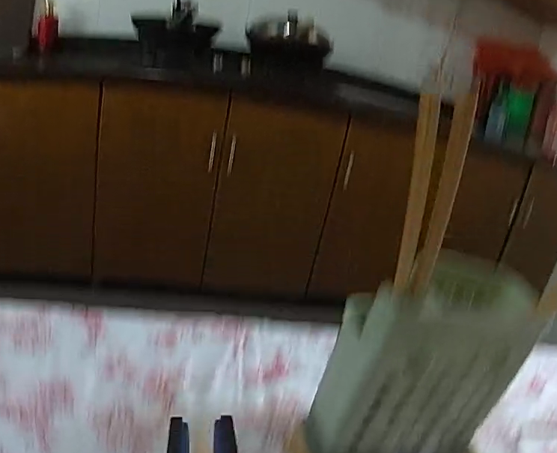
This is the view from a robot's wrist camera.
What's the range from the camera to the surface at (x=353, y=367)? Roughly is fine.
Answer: 26 centimeters.
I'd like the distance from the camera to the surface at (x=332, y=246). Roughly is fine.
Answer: 161 centimeters.
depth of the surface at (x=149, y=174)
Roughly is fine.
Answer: 139 centimeters.
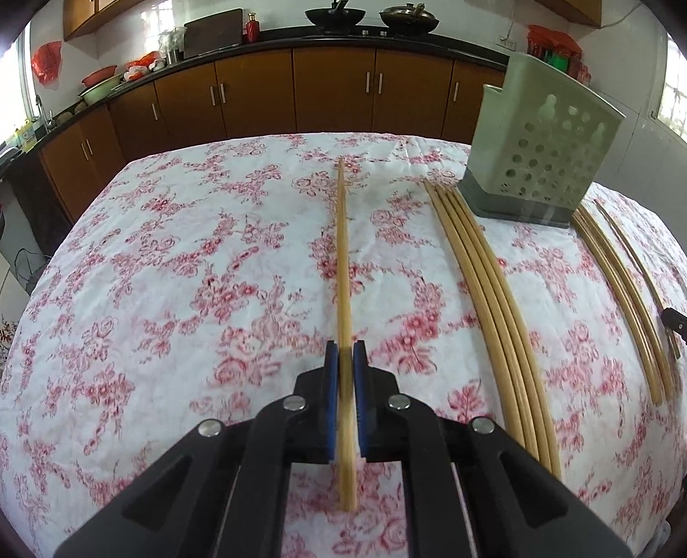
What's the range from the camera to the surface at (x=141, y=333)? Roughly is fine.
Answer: 13 centimeters.
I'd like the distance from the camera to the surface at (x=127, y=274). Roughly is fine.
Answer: 16 centimeters.
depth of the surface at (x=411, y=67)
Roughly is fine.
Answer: 97 centimeters.
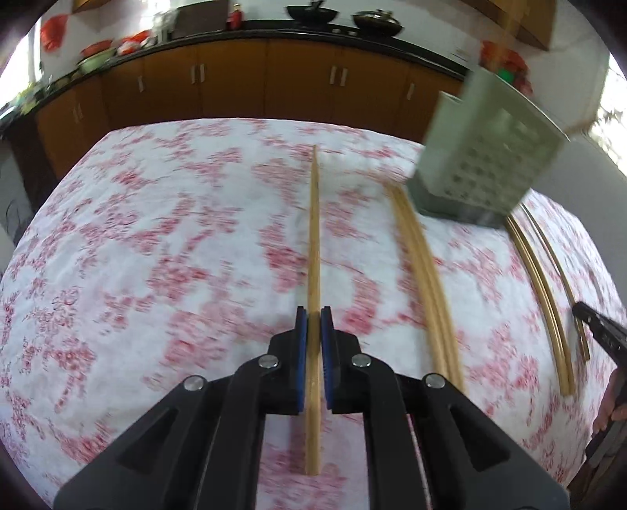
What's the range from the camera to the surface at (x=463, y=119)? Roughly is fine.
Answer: 13 centimeters.
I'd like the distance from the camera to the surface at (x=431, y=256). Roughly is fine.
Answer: 17 centimeters.
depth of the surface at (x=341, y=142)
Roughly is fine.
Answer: 26 centimeters.
